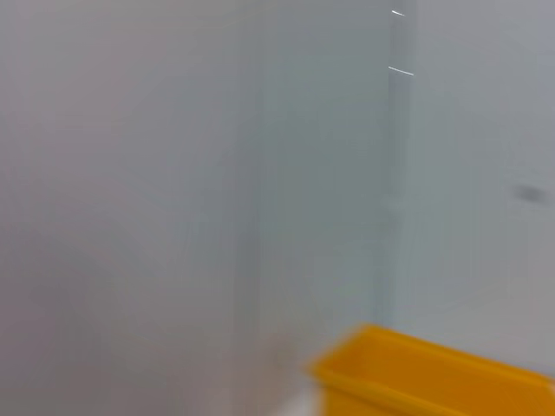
Operator: depth of the spot at 118,185
Answer in centimeters. Roughly is fine.
Robot: 39
Operator: Find out if the spot at 194,223 is farther than 30 cm from the camera
Robot: yes
Operator: Tell me the distance from the viewpoint to the spot at 79,69. Answer in centimeters. Roughly is fine.
Robot: 34
Operator: What is the depth value of the spot at 426,93, in centimeters? Roughly is fine.
Robot: 80
